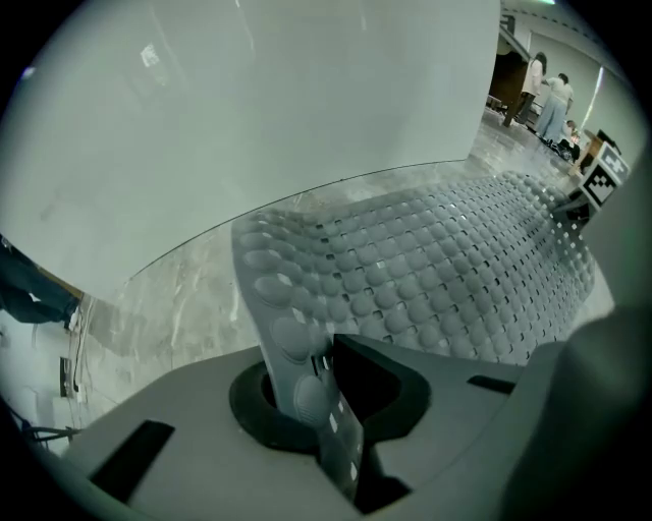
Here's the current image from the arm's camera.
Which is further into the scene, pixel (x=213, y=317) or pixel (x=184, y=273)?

pixel (x=184, y=273)

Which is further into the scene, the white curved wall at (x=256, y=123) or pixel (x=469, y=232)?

pixel (x=469, y=232)

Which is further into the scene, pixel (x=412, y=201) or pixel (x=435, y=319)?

pixel (x=412, y=201)

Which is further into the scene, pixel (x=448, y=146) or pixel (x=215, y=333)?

pixel (x=448, y=146)

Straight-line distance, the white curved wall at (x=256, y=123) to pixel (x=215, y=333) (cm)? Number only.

28.1

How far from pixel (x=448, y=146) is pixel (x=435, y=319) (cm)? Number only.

36.4

